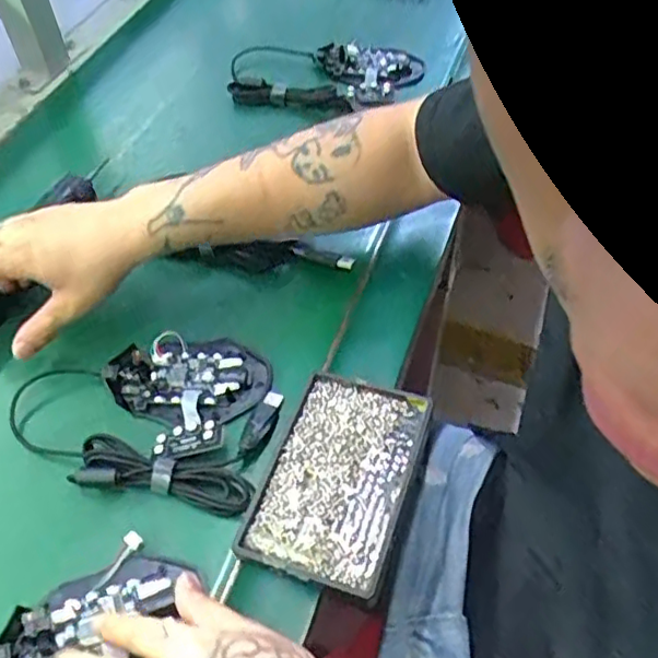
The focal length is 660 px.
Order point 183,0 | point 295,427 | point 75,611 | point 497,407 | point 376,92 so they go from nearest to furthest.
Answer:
point 75,611, point 295,427, point 376,92, point 183,0, point 497,407

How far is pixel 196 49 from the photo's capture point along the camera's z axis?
38.74 inches

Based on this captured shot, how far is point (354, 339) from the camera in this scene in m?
0.518

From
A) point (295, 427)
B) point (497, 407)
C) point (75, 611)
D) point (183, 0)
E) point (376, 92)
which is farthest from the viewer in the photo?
point (497, 407)

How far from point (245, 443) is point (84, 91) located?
532 mm

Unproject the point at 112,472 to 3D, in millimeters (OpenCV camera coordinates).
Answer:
(-142, 94, 434)

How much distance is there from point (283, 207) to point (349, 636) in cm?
40.5

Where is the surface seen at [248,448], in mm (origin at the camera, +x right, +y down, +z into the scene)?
(-55, 82, 453)

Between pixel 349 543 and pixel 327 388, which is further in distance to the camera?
pixel 327 388

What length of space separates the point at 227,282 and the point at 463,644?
1.100 ft

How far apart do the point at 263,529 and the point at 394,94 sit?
51.1cm

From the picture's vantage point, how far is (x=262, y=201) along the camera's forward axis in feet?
1.608

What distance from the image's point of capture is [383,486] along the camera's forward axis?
0.425 metres

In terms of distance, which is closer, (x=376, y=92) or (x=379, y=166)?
(x=379, y=166)

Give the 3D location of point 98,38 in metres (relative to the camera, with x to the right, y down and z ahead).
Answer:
(-0.298, -0.376, 0.857)

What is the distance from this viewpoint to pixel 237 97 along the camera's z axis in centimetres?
72.1

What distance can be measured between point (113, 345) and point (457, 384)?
104.7cm

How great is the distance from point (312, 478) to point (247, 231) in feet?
0.632

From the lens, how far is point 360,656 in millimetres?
618

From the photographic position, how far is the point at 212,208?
48.1cm

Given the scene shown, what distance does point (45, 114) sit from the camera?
0.743 meters

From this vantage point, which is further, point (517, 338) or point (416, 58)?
point (517, 338)

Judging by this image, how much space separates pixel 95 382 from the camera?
1.637 feet
